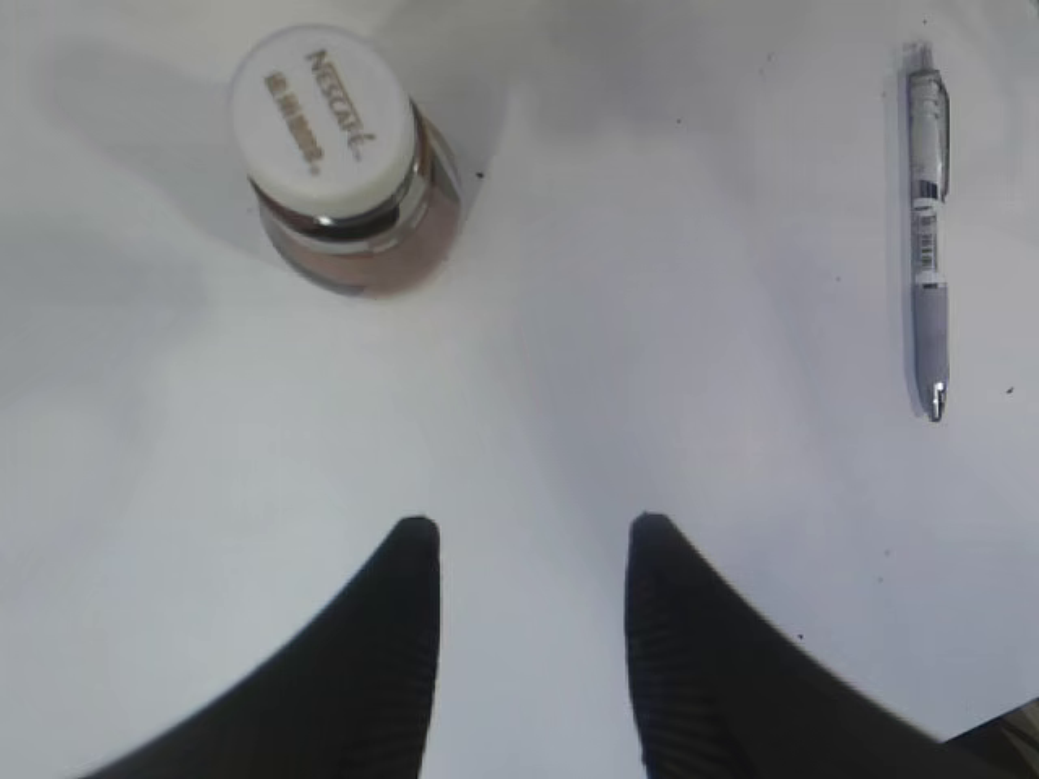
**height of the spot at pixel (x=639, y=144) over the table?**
0.0 cm.

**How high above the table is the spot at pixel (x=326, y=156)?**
16.3 cm.

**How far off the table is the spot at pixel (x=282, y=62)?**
16.4 cm.

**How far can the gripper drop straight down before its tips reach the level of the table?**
19.1 cm.

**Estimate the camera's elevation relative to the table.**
30.9 cm.

